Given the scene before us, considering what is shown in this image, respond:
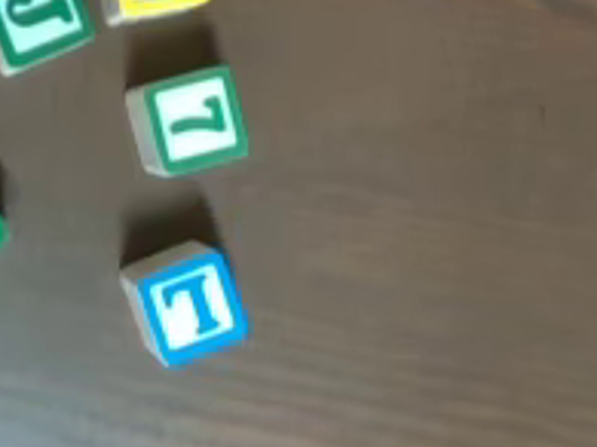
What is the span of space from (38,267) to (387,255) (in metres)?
0.128

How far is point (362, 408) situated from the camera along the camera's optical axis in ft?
1.261

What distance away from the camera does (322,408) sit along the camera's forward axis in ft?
1.243

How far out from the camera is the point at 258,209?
363mm

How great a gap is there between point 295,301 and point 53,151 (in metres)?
0.103

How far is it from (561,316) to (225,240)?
0.441 feet

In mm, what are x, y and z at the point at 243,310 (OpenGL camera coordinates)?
(-19, -29, -335)

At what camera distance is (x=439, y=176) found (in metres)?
0.387

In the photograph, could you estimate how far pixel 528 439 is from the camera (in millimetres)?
409

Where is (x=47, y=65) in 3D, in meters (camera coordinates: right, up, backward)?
(-0.085, 0.054, -0.331)

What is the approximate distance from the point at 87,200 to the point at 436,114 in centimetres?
13.3

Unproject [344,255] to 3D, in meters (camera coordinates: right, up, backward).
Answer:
(0.015, -0.011, -0.376)

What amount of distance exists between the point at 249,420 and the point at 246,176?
88mm

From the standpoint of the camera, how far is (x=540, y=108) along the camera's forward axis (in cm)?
39.9

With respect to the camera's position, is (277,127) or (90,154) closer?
(90,154)

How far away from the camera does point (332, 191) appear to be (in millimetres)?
373

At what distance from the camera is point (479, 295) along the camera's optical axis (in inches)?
15.62

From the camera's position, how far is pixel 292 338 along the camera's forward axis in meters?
0.372

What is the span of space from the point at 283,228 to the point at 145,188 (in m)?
0.053
